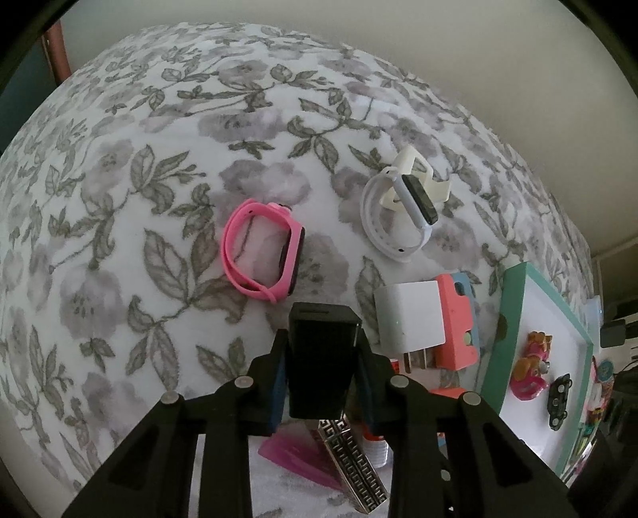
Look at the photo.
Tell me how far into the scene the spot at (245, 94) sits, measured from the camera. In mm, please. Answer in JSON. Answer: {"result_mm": 196}
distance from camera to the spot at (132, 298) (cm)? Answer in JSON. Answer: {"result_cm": 13}
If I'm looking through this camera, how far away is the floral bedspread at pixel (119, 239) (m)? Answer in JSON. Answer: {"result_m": 0.14}
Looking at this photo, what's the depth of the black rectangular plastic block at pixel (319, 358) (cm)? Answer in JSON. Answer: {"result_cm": 10}
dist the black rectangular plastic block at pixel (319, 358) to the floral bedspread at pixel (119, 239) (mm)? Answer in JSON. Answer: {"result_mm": 164}
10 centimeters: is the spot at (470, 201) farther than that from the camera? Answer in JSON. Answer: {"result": true}
